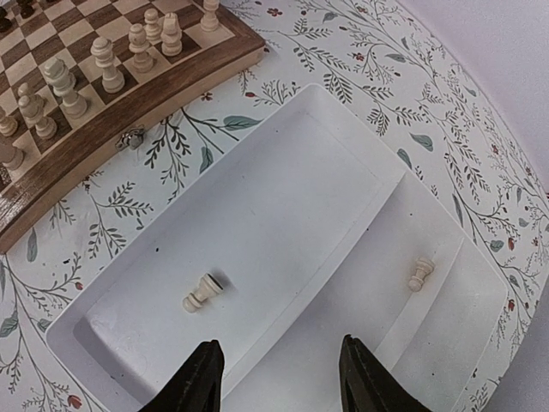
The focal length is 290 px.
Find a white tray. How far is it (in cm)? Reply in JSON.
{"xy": [269, 222], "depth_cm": 21.1}
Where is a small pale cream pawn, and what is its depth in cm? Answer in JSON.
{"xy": [31, 111], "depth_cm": 13.7}
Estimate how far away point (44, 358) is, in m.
0.144
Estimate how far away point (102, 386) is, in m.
0.136
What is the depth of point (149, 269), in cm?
18.2
